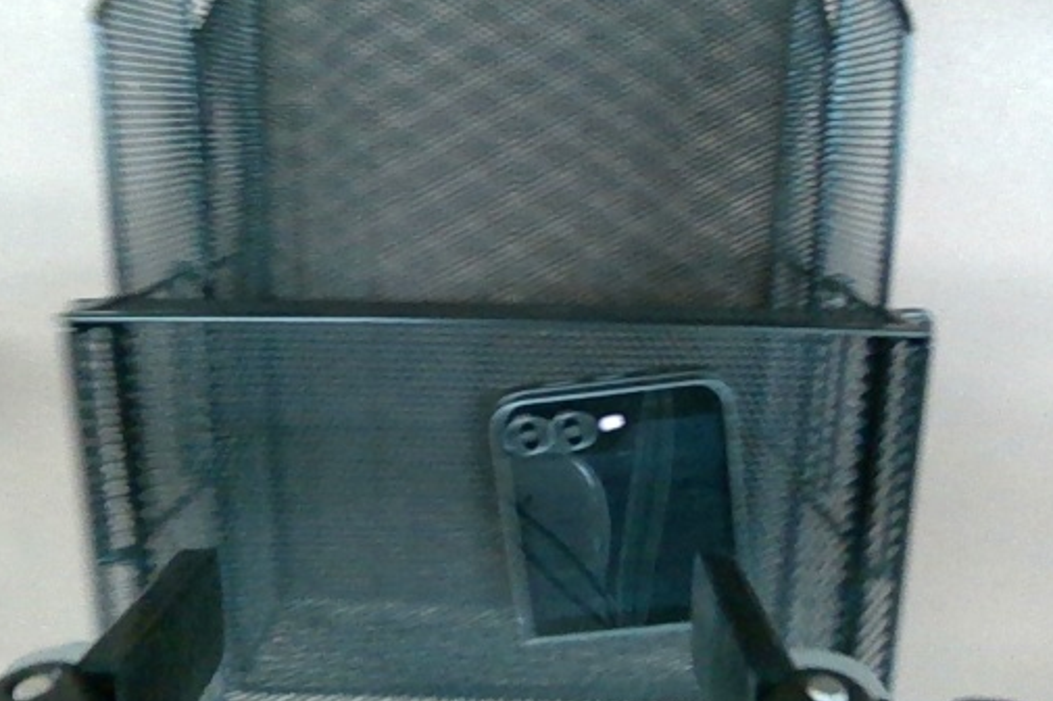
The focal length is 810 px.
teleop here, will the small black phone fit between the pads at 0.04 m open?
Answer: no
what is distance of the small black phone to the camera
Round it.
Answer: 0.25 m
